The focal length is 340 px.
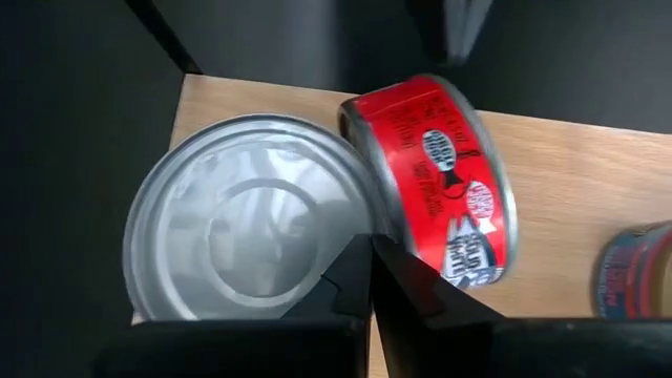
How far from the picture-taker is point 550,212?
0.579ft

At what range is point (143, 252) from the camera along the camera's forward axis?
0.103 metres

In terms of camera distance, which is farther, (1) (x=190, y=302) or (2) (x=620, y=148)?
(2) (x=620, y=148)

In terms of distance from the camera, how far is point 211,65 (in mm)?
221

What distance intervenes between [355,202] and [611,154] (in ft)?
0.528

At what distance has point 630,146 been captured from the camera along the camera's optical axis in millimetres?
184

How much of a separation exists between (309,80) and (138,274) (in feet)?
0.527

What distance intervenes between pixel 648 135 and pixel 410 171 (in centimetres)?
17.1

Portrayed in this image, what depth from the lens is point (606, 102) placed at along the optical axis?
0.220m

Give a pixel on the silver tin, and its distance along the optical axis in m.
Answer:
[247, 219], 0.110 m

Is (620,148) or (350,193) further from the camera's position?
(620,148)

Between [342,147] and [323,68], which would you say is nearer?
[342,147]

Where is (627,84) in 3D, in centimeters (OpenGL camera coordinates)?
(19.2, 7.1, -22.6)

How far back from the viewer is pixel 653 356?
1.42 inches

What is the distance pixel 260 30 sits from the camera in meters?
0.227

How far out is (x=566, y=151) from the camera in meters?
0.182

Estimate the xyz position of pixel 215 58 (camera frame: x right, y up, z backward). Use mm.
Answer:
(-82, 87, -222)

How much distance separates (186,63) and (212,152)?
10.5 centimetres
